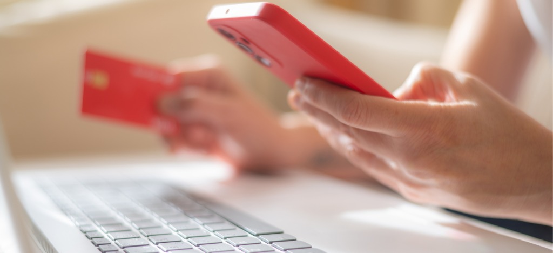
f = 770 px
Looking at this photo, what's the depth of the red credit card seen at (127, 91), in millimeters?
The red credit card seen at (127, 91) sits about 646 mm away.
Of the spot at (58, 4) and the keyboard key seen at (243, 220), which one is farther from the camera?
Looks like the spot at (58, 4).
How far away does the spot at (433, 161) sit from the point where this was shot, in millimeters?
About 446 mm from the camera.
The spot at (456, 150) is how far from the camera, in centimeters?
The depth is 44.2 cm.
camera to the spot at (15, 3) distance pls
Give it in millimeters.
Looks like 806 mm.
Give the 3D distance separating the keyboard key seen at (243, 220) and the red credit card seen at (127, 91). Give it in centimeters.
19.6 cm
